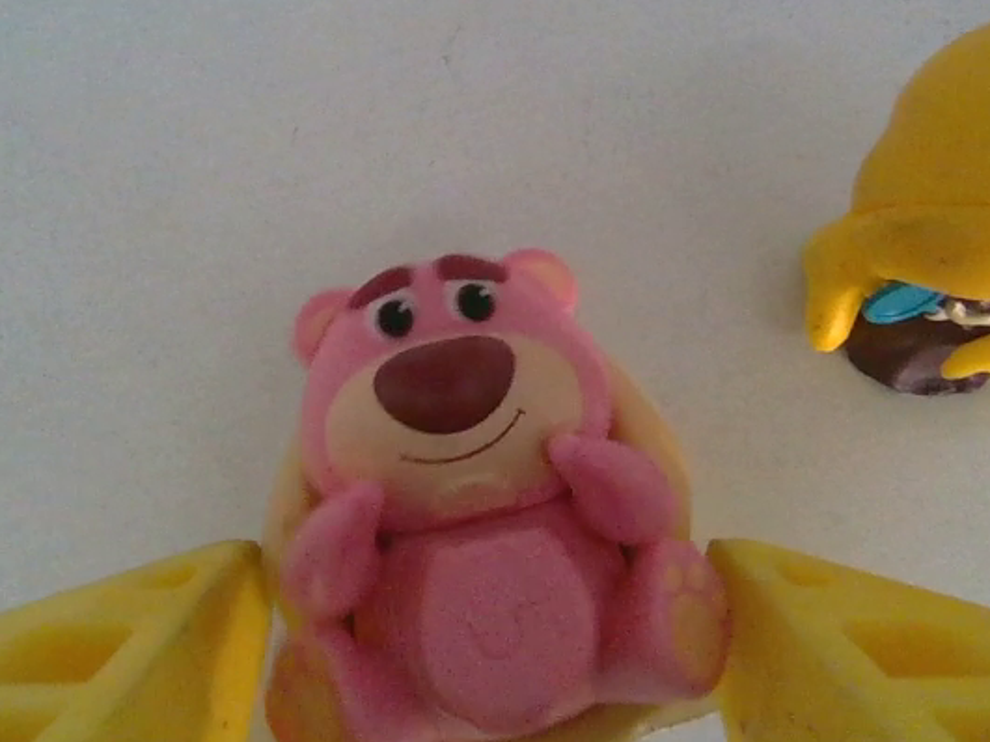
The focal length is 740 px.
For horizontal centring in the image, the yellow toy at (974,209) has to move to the left.
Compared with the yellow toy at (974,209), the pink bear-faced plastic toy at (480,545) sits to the left in the photo.
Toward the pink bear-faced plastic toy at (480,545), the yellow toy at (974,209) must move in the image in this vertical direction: down.
